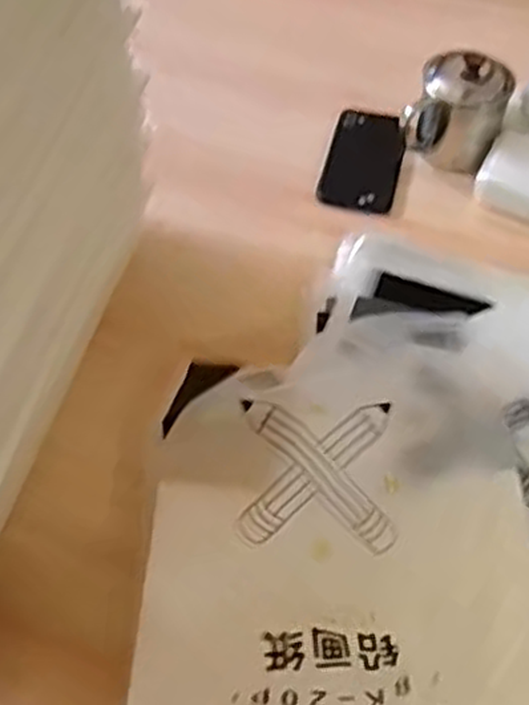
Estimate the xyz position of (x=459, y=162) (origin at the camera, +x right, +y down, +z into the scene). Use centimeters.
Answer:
(19.5, -19.0, 82.6)

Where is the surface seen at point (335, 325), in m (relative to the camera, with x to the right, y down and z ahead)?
(0.059, -0.023, 0.698)

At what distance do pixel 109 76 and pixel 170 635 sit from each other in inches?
14.12

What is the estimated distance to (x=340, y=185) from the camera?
2.677 feet

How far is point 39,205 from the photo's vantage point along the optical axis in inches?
19.88

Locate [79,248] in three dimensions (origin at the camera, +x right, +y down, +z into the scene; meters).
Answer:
(-0.128, -0.073, 0.590)

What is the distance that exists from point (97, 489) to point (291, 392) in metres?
0.151

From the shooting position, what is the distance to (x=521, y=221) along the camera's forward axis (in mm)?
787

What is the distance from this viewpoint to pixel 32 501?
0.598m

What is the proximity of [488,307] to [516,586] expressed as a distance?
266 millimetres

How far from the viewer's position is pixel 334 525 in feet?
1.835

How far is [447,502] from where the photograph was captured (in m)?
0.581

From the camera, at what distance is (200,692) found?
1.649 ft

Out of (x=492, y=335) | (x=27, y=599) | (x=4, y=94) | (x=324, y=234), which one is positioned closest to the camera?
(x=4, y=94)

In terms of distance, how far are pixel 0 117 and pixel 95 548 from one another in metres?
0.290

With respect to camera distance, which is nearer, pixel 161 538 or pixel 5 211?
pixel 5 211

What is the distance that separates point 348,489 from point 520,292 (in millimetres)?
279

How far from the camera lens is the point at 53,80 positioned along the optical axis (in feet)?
1.564

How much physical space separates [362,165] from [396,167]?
1.38 inches

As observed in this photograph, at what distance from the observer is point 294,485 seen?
0.567 metres

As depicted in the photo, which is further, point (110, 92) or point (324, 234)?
point (324, 234)

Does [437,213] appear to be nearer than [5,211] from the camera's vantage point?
No

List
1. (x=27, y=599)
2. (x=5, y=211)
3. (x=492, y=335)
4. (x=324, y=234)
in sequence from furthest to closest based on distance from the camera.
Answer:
(x=324, y=234) > (x=492, y=335) > (x=27, y=599) > (x=5, y=211)
